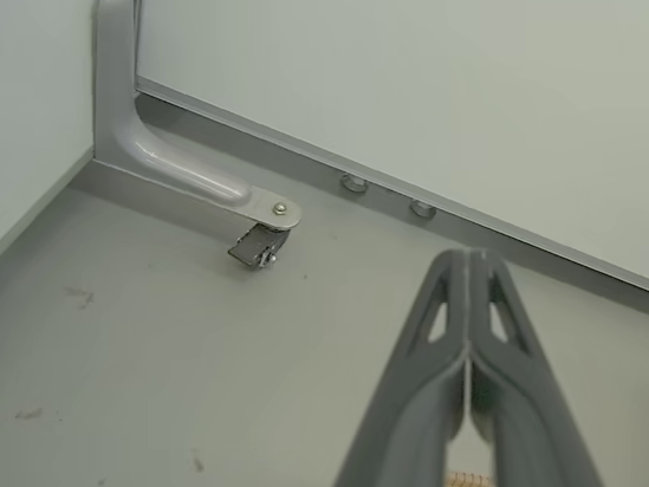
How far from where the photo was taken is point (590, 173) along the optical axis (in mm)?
651

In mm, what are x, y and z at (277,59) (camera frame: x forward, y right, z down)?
(658, -49, -205)

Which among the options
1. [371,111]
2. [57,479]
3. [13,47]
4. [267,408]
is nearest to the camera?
[13,47]

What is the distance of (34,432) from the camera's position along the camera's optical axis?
1.711 feet

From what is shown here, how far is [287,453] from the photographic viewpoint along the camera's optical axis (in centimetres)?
55.3

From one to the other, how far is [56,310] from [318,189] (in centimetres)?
34.5

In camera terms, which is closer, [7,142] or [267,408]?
[7,142]

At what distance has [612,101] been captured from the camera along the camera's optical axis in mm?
583

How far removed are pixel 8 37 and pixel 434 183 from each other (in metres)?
0.460

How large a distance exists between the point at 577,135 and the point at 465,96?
0.140m

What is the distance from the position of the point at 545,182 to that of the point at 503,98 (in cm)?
13.0

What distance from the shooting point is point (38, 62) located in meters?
0.470

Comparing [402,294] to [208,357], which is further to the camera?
[402,294]

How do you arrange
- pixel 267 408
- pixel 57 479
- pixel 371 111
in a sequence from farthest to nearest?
pixel 371 111 > pixel 267 408 > pixel 57 479

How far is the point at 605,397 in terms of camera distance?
67.7cm

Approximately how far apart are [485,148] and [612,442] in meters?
0.387

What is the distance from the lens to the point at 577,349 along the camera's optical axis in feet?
2.370

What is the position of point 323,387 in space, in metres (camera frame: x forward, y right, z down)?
(0.606, 0.002, 0.147)

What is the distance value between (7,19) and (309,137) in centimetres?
35.9

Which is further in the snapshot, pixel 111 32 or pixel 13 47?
pixel 111 32

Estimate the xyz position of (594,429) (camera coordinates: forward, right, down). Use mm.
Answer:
(640, 321, 225)

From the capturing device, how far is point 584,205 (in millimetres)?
684

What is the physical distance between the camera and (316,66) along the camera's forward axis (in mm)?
652
